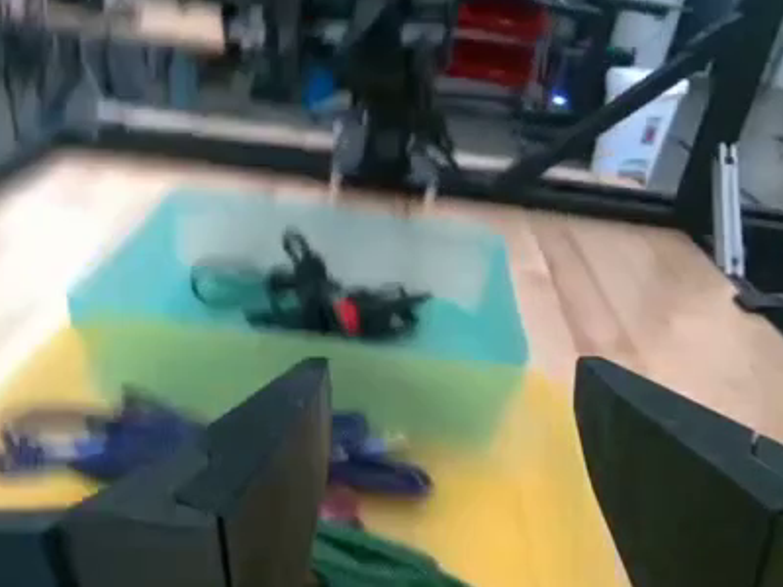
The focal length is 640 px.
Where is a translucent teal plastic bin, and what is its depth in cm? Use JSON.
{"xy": [431, 382], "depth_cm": 33.5}
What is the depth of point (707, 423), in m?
0.079
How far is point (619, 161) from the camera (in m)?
3.656
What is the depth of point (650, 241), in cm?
70.7
